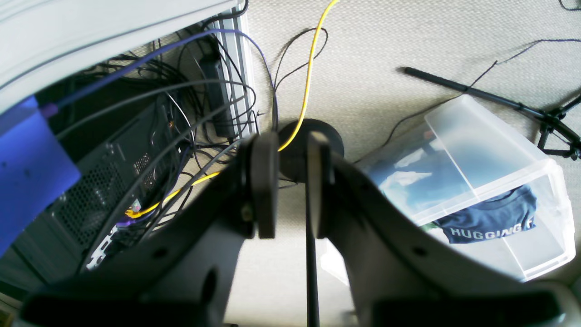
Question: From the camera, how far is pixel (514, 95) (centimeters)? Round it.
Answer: About 65 centimeters

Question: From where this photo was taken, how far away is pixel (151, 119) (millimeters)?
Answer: About 564 millimeters

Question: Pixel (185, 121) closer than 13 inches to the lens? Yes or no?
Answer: No

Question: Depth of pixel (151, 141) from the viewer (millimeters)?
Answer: About 570 millimeters

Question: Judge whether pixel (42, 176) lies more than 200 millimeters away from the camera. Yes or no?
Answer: No

